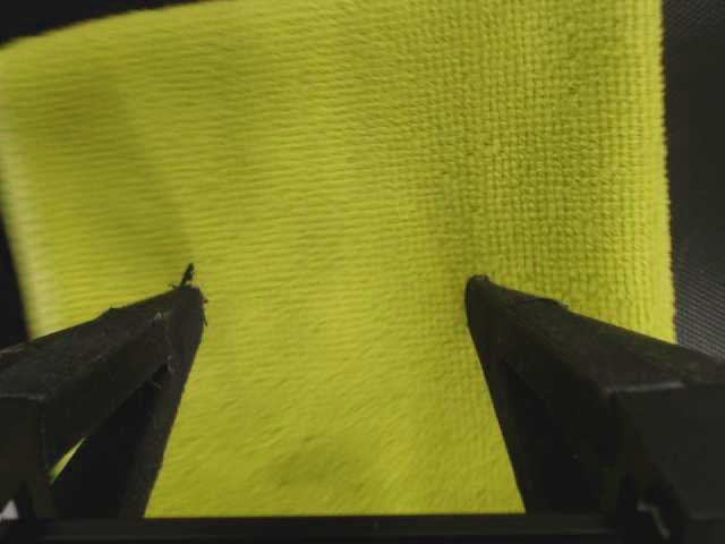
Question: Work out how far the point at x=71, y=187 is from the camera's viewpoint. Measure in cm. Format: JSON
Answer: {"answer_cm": 16.3}

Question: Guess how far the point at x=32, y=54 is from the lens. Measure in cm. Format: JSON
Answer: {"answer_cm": 15.6}

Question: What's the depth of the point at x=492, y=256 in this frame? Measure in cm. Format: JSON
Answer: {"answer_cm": 15.2}

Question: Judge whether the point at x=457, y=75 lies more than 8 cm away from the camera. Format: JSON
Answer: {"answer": true}

